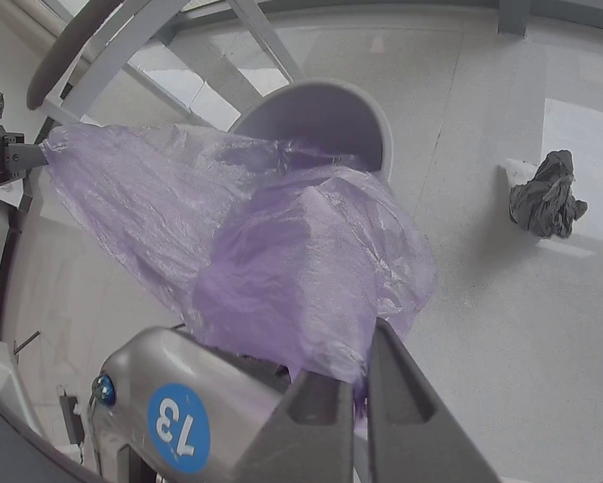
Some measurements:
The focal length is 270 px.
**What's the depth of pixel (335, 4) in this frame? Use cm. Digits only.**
60.4

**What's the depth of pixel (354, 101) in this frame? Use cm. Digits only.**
25.8

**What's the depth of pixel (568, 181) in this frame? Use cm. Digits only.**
19.7

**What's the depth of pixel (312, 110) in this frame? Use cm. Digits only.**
32.2

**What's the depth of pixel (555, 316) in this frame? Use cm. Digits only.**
29.2

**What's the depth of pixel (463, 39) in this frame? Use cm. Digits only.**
41.0

